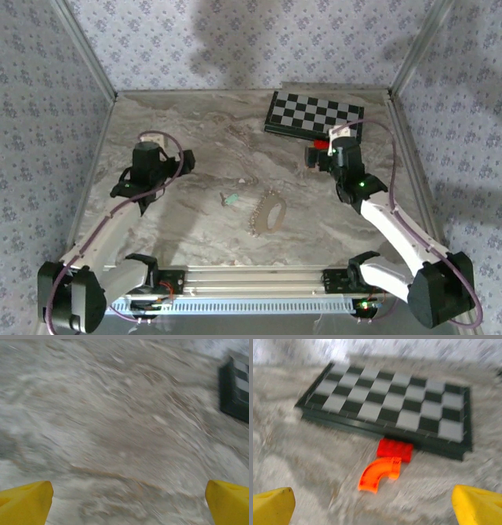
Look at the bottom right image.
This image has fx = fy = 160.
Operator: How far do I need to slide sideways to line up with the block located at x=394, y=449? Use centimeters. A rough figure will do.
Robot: Approximately 4 cm to the right.
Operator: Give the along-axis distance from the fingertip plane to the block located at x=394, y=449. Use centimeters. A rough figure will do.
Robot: Approximately 19 cm.
